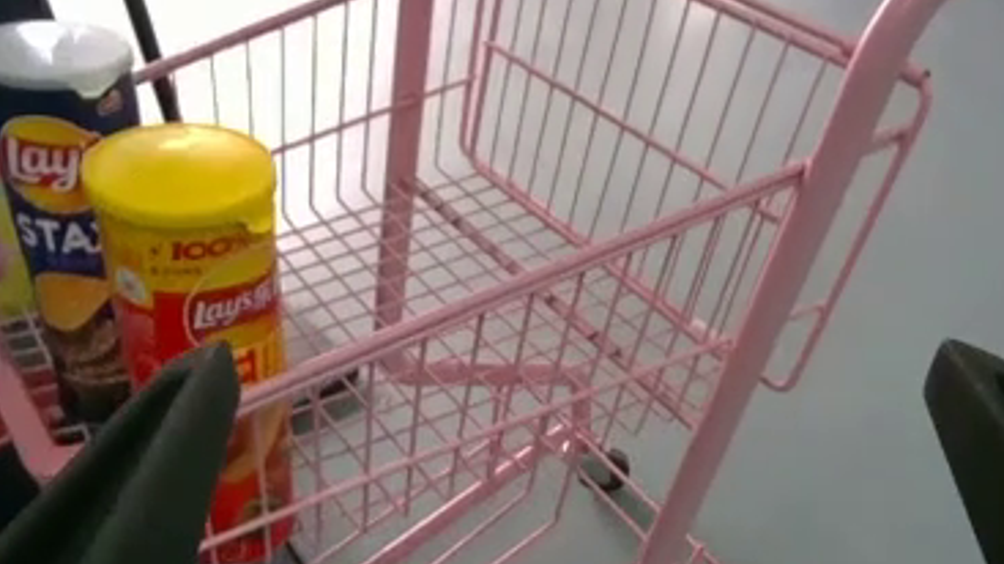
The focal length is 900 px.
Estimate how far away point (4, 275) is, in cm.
69.9
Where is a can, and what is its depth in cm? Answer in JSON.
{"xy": [47, 64], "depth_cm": 38.5}
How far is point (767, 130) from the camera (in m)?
1.88
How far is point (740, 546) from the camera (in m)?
1.18
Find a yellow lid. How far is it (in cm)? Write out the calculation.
Pixel: (173, 173)
Edges: (82, 173), (274, 179)
Size in the image = √((274 - 82)² + (179 - 173)²) = 192 px
Physical size ≈ 6.4 cm
Distance from the camera = focal length × physical size / size in the image = 900 × 6.4 / 192 = 30.0 cm
